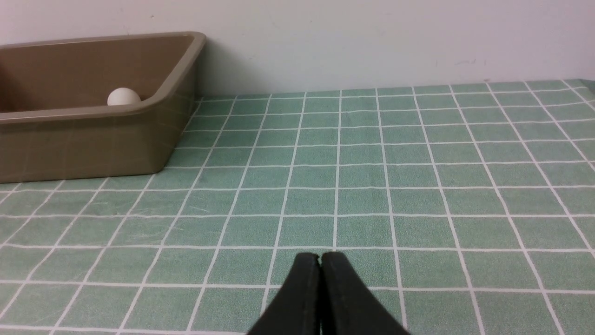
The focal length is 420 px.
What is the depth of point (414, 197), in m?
0.384
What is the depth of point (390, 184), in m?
0.402
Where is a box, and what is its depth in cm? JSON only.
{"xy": [88, 140], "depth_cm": 41.1}
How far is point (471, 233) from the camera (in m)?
0.341
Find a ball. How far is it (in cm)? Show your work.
Pixel: (123, 97)
Edge pixels: (108, 97), (138, 95)
Apparent size = √((138 - 108)² + (97 - 95)²) = 30 px
Actual size ≈ 3.7 cm
Distance = focal length × actual size / apparent size = 420 × 3.7 / 30 = 51.8 cm
